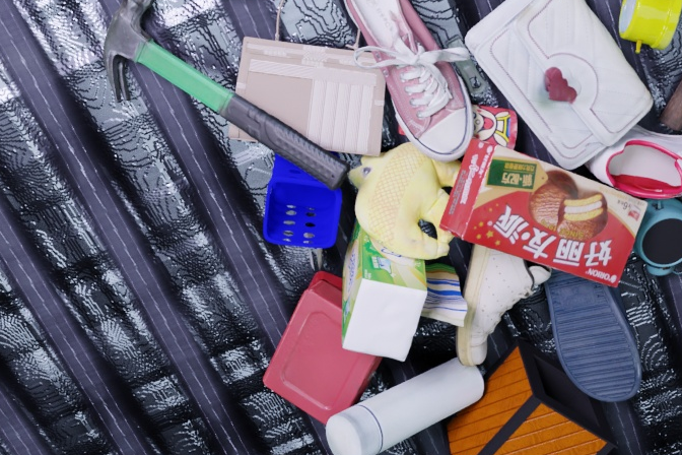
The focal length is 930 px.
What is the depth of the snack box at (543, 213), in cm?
108.9
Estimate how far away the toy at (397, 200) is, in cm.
110.6
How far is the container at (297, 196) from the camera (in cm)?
111.1
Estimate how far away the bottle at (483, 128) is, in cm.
111.8
